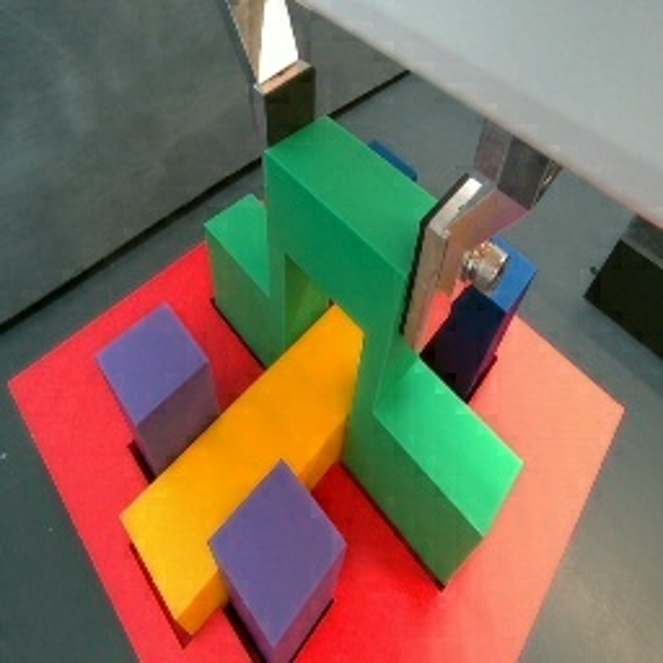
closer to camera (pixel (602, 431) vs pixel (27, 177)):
pixel (602, 431)
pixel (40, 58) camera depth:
281 mm
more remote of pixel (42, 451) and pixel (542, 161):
pixel (42, 451)
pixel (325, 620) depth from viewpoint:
160 mm
